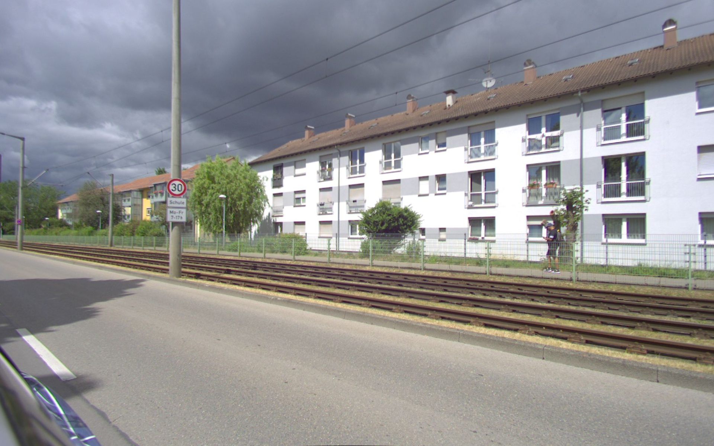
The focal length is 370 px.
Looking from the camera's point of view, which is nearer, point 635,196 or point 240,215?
point 635,196

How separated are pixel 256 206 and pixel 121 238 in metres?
19.9

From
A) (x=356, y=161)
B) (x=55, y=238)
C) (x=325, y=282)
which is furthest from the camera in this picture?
(x=55, y=238)

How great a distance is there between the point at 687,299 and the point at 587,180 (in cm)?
1188

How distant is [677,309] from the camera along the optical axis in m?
7.00

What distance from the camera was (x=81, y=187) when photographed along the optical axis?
49328mm

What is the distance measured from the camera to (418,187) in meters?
25.2

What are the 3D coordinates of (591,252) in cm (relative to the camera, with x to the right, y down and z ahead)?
(1180, 147, 1828)

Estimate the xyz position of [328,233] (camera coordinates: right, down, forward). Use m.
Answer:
(-1.96, 0.96, 31.22)

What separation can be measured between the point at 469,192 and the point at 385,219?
18.9 feet

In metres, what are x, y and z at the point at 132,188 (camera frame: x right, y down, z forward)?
(-38.99, -5.73, 66.03)

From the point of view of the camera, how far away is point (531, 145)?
67.7ft

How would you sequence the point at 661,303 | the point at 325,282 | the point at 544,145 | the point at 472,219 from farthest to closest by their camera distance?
the point at 472,219, the point at 544,145, the point at 325,282, the point at 661,303

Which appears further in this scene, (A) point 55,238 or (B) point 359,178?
(A) point 55,238

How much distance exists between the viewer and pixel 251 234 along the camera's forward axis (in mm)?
33240

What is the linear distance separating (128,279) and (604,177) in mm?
21024

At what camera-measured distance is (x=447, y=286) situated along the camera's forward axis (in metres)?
10.1

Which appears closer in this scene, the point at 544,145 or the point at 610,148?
the point at 610,148

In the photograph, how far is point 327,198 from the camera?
31432 millimetres

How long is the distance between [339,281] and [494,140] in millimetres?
14739

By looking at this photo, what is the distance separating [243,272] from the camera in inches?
539

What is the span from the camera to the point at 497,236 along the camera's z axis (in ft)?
70.3

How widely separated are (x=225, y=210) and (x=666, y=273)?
2857cm
